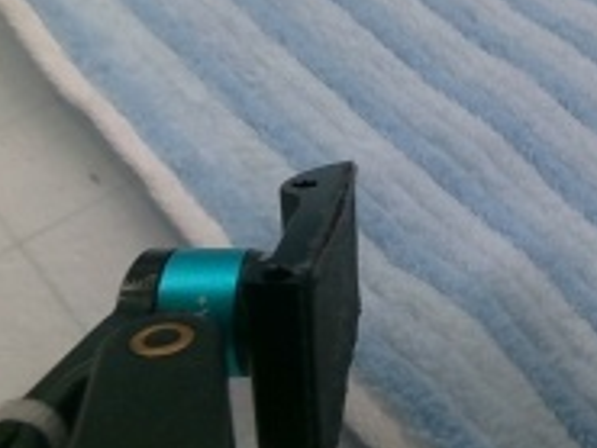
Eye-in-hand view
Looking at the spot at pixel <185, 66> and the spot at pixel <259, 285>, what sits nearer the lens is the spot at pixel <259, 285>.
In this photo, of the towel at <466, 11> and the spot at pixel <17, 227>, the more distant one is the towel at <466, 11>.
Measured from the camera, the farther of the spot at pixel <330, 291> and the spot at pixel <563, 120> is the spot at pixel <563, 120>.
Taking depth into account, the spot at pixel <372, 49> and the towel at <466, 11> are 3 centimeters apart.
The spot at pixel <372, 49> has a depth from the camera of 15 centimeters.
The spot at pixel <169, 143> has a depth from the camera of 14 centimeters.
